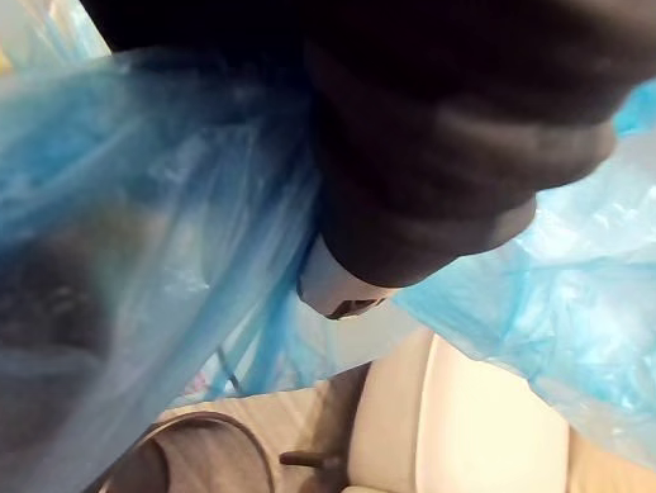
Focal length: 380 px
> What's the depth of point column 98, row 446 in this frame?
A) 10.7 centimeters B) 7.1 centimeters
A
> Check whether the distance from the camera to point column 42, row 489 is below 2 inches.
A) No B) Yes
A
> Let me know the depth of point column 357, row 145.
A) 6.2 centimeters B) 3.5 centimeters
A
